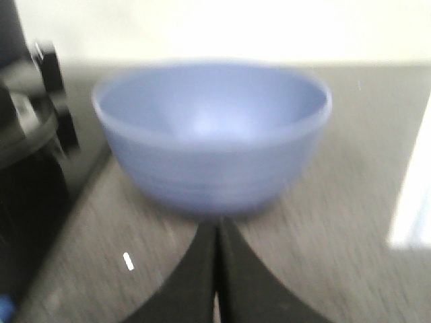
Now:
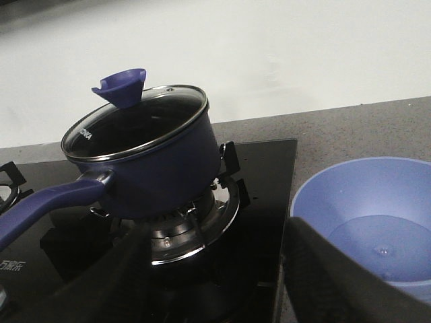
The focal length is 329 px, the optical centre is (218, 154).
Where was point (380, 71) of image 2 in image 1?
[238, 34]
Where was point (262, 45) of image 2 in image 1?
out of view
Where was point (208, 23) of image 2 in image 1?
out of view
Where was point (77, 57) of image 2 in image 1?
out of view
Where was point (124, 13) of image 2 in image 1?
out of view
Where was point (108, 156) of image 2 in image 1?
out of view
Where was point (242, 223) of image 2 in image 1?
[49, 146]
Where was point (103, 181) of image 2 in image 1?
out of view
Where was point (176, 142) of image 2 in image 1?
out of view
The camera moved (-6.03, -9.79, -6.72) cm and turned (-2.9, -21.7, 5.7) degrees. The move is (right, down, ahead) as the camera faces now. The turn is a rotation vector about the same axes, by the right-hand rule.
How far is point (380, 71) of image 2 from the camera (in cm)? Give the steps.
Same point in image 1: (238, 34)
Lens distortion: small
Without the rotation = (238, 34) rotated by (2.9, 21.7, -5.7) degrees = (359, -6)
Shift in y = -6 - 71 = -77 px
Pixels from centre = -6 - 154 = -160 px
Depth = (focal length × move down - pixels from centre × move ahead) / shift = (329 × (-9.79) - (-160) × (-6.72)) / (-77) = (-3220.91 - 1075.2) / (-77) = -4296.11 / (-77) = 55.8 cm
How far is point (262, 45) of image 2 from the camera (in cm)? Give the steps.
Same point in image 1: out of view, so can't triangulate
Depth by eye ≈ 56.7 cm
